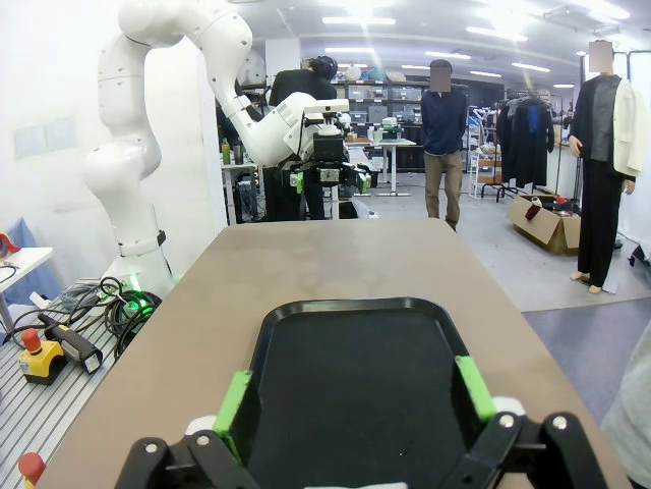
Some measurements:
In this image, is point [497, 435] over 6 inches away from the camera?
no
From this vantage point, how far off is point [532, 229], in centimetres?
It's 291.0 centimetres away.
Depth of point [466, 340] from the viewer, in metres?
The camera is 0.440 metres from point [466, 340].
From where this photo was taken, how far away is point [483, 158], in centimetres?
Approximately 445.3 centimetres.
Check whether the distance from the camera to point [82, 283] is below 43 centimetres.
no
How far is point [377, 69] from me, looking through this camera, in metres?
5.199 metres from the camera.
